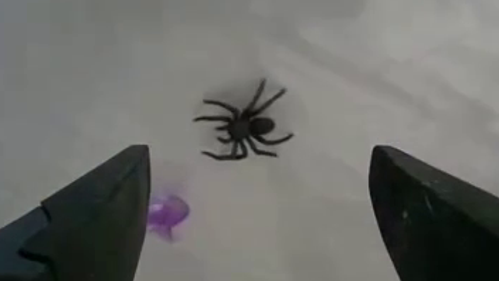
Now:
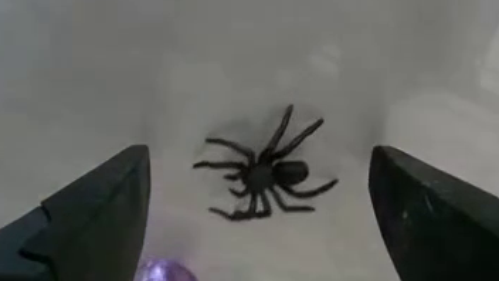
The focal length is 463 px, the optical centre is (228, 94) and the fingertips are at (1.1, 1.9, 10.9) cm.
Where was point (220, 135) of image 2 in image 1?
[213, 97]
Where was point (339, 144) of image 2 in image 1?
[296, 106]
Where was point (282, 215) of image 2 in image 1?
[255, 157]
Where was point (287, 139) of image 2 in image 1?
[261, 102]
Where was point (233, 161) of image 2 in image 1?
[223, 116]
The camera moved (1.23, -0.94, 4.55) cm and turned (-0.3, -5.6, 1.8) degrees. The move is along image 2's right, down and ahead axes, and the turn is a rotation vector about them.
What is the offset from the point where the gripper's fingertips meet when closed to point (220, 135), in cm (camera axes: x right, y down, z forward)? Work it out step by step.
Same point in image 1: (213, 97)
Lens distortion: small
Corrected for the turn = (213, 97) rotated by (0.3, 5.6, -1.8) degrees = (258, 94)
Shift in y = 94 − 135 = -41 px
Pixels from centre = 94 − 94 = 0 px
Depth = (focal length × move down − pixels from centre × move ahead) / shift = (463 × (-0.94) − 0 × 4.55) / (-41) = (-435.22 − 0) / (-41) = -435.22 / (-41) = 10.6 cm
Right of the camera = (x − centre x) × depth / focal length = (220 − 228) × 10.6 / 463 = -0.2 cm
Down from the camera = (y − centre y) × depth / focal length = (135 − 94) × 10.6 / 463 = 0.9 cm
Offset = (right, down, depth) − fingertips = (-0.2, 0.9, 10.6) − (1.1, 1.9, 10.9) = (-1.3, -1.0, -0.3) cm
Between the fingers? yes
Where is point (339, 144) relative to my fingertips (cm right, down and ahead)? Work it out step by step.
Same point in image 1: (296, 106)
Lens distortion: small
Corrected for the turn = (296, 106) rotated by (0.3, 5.6, -1.8) degrees = (343, 101)
Shift in y = 101 − 144 = -43 px
Pixels from centre = 101 − 94 = 7 px
Depth = (focal length × move down − pixels from centre × move ahead) / shift = (463 × (-0.94) − 7 × 4.55) / (-43) = (-435.22 − 31.85) / (-43) = -467.07 / (-43) = 10.9 cm
Right of the camera = (x − centre x) × depth / focal length = (339 − 228) × 10.9 / 463 = 2.6 cm
Down from the camera = (y − centre y) × depth / focal length = (144 − 94) × 10.9 / 463 = 1.2 cm
Offset = (right, down, depth) − fingertips = (2.6, 1.2, 10.9) − (1.1, 1.9, 10.9) = (1.5, -0.7, 0.0) cm
Between the fingers? yes
